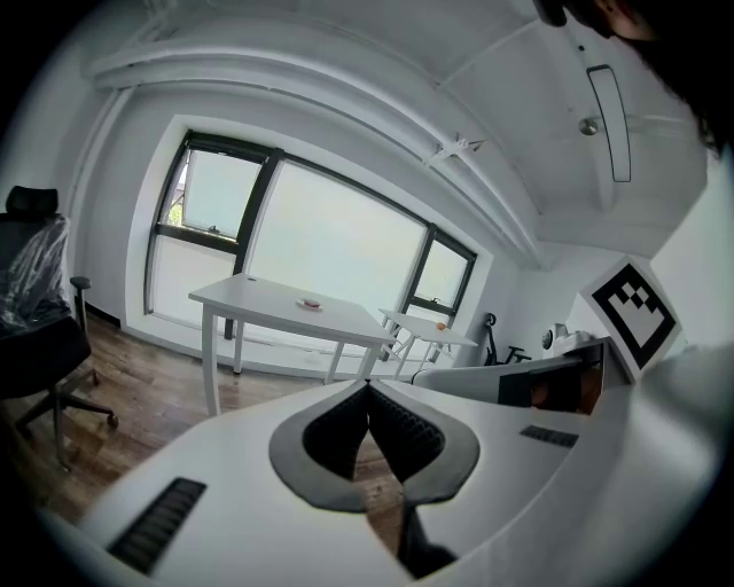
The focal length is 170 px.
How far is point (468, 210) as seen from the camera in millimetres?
1540

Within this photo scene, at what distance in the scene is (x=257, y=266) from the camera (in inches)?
51.46

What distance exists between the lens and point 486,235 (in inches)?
67.97

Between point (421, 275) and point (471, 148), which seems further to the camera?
point (421, 275)

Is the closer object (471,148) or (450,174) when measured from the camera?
(471,148)

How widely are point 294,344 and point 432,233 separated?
1825 mm

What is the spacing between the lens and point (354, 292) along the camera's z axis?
1664mm

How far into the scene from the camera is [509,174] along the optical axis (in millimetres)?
1419

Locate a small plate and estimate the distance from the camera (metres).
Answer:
(311, 304), 0.836 metres

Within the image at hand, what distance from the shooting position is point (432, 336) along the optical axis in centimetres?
113.4

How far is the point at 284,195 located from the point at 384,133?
90.6 centimetres

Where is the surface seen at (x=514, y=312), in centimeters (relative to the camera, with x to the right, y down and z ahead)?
(231.6, 28.8, 221.8)

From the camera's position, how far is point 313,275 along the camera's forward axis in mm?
1490

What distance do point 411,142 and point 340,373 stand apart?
6.239ft

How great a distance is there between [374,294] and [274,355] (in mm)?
1093

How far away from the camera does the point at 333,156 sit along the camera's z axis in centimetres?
104.0

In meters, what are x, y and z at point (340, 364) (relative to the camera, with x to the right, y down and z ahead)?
(-0.260, 0.693, 1.628)

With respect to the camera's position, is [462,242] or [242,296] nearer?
[242,296]
